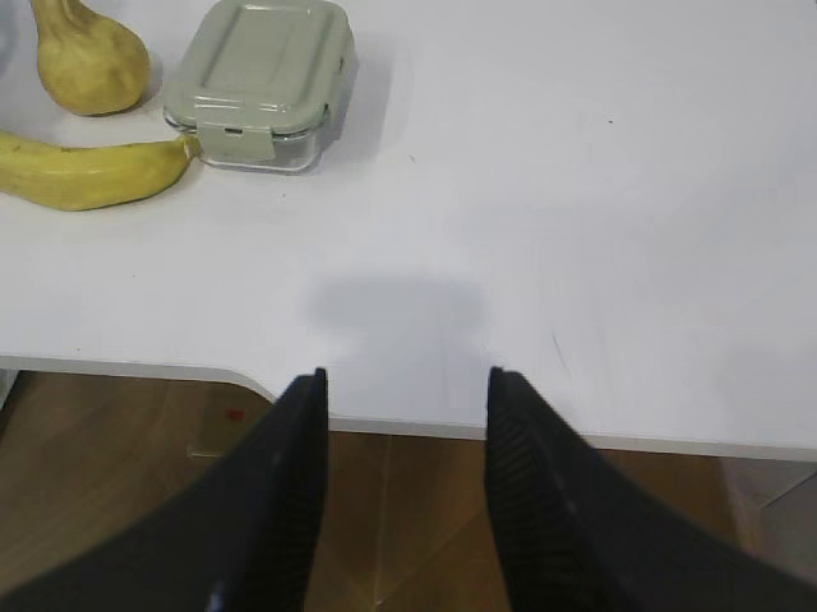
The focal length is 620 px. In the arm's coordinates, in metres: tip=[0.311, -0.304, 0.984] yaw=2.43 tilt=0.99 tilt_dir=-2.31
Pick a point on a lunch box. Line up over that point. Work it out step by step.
Lunch box: pixel (262, 79)
Going straight down, the gripper lands at: (381, 567)
Error right in the image ≈ -0.075 m
Error up in the image ≈ 0.258 m
Image right, in the arm's axes = (cos(yaw), sin(yaw)) = (cos(2.43), sin(2.43)) = (-0.757, 0.653)
Image up, in the arm's axes = (-sin(yaw), cos(yaw)) = (-0.653, -0.757)
Move = error right × image right + error up × image up = -0.075 × (-0.757, 0.653) + 0.258 × (-0.653, -0.757) = (-0.112, -0.244) m
New position = tip + move = (0.311, -0.304) + (-0.112, -0.244) = (0.199, -0.548) m
Length of the move = √((-0.112)² + (-0.244)²) = 0.268 m
Lined up to begin with (within 0.02 m)? 0.268 ≥ 0.02, so no
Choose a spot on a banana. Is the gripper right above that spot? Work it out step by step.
Banana: pixel (89, 172)
Going straight down, the gripper lands at: (381, 567)
Error right in the image ≈ -0.175 m
Error up in the image ≈ 0.216 m
Image right, in the arm's axes = (cos(yaw), sin(yaw)) = (cos(2.43), sin(2.43)) = (-0.757, 0.653)
Image up, in the arm's axes = (-sin(yaw), cos(yaw)) = (-0.653, -0.757)
Move = error right × image right + error up × image up = -0.175 × (-0.757, 0.653) + 0.216 × (-0.653, -0.757) = (-0.009, -0.278) m
New position = tip + move = (0.311, -0.304) + (-0.009, -0.278) = (0.302, -0.582) m
Length of the move = √((-0.009)² + (-0.278)²) = 0.278 m
Lined up (within 0.02 m)? 0.278 ≥ 0.02, so no
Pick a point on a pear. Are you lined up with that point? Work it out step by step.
Pear: pixel (88, 58)
Going straight down, the gripper lands at: (381, 567)
Error right in the image ≈ -0.193 m
Error up in the image ≈ 0.301 m
Image right, in the arm's axes = (cos(yaw), sin(yaw)) = (cos(2.43), sin(2.43)) = (-0.757, 0.653)
Image up, in the arm's axes = (-sin(yaw), cos(yaw)) = (-0.653, -0.757)
Move = error right × image right + error up × image up = -0.193 × (-0.757, 0.653) + 0.301 × (-0.653, -0.757) = (-0.050, -0.354) m
New position = tip + move = (0.311, -0.304) + (-0.050, -0.354) = (0.261, -0.658) m
Length of the move = √((-0.050)² + (-0.354)²) = 0.358 m
Lined up (within 0.02 m)? 0.358 ≥ 0.02, so no
